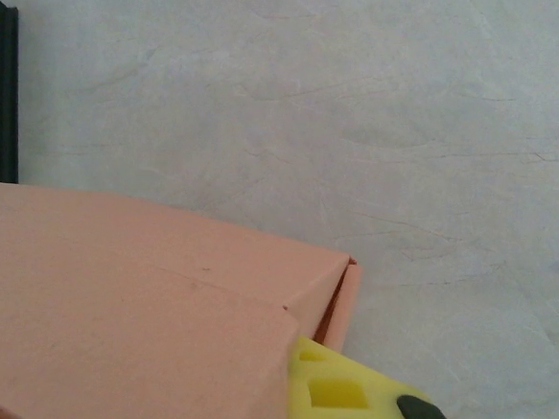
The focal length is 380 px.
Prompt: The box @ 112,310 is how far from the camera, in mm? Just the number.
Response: 68

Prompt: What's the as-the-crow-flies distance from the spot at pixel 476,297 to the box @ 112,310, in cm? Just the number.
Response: 17.7

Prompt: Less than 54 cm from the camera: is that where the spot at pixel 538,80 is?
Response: yep

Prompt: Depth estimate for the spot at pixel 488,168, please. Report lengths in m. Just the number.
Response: 0.208

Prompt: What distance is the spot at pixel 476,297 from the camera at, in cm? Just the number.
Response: 18.7

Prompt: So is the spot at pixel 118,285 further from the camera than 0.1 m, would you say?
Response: nope

